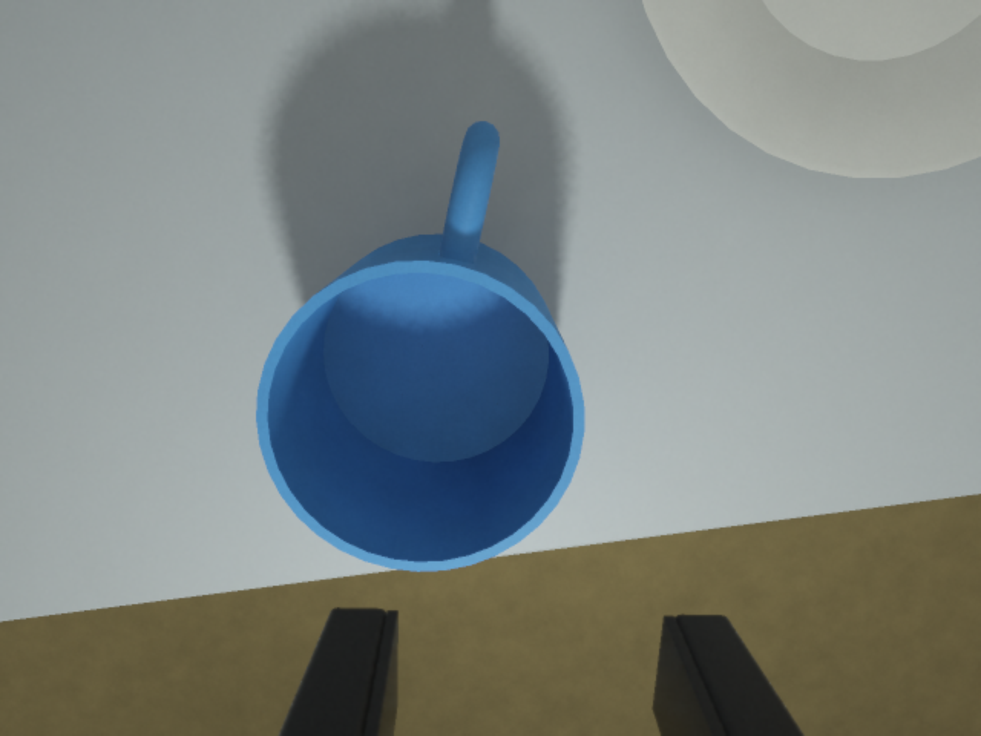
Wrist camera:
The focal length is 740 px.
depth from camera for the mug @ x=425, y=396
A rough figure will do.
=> Somewhere near 27 cm.
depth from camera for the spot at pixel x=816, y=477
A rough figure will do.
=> Somewhere near 28 cm.
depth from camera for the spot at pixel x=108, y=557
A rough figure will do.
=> Somewhere near 29 cm.
